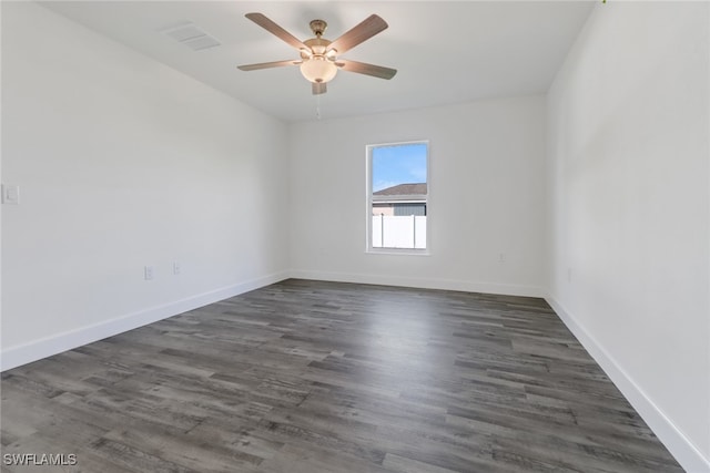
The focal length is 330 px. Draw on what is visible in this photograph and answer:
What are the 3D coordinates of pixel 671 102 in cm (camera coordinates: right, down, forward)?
(136, -57, 141)

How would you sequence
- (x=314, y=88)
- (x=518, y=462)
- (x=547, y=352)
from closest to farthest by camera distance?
(x=518, y=462) → (x=547, y=352) → (x=314, y=88)

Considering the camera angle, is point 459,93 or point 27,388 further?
point 459,93

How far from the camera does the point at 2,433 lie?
154 centimetres

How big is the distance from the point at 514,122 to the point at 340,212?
2672 millimetres

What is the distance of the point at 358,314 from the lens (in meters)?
3.44

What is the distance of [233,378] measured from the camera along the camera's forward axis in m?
2.08

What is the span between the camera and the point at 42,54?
2.36 metres

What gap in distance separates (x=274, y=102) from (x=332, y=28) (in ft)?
6.47

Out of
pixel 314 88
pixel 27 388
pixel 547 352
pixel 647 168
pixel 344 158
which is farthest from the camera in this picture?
pixel 344 158

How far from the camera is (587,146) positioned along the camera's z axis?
2.50 meters

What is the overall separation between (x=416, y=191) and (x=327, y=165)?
145 cm

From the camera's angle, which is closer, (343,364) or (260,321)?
(343,364)

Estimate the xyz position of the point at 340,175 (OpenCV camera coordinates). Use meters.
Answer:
(-0.23, -0.95, 5.12)

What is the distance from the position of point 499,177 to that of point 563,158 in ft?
3.48

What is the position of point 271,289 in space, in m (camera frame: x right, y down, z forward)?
(-1.17, 0.74, 4.61)

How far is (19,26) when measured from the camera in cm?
223

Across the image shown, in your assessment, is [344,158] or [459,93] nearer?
[459,93]

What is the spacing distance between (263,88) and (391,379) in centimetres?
340

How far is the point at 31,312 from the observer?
2314 millimetres

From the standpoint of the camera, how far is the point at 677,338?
4.48 feet

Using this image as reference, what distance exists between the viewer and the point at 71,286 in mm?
2547

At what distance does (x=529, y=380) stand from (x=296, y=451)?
145 cm
